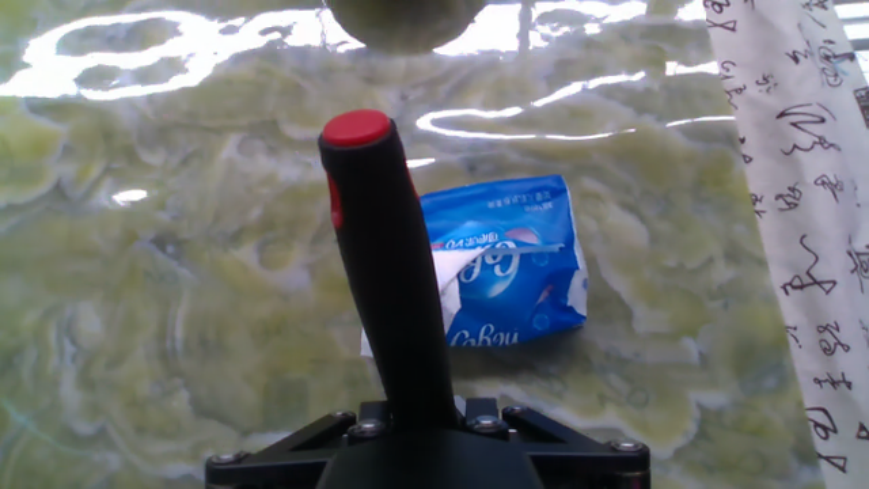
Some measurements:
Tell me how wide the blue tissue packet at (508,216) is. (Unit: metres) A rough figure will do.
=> Around 0.08 m across.
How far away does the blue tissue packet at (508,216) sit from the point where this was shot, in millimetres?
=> Roughly 396 mm from the viewpoint.
